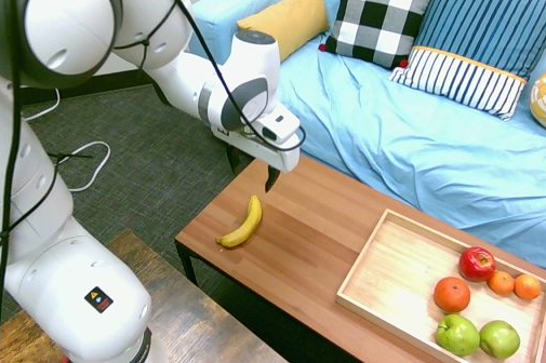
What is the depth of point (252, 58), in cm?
70.6
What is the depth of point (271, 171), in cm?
89.2
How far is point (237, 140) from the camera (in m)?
0.90
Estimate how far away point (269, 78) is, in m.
0.75
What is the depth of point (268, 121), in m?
0.80
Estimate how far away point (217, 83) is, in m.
0.69
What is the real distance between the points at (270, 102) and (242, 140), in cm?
12.6
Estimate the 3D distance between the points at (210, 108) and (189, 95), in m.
0.04
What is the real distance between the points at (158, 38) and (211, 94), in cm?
21.5
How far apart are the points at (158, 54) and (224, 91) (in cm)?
19.0
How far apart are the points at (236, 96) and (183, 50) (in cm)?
17.4
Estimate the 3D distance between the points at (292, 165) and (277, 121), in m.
0.10
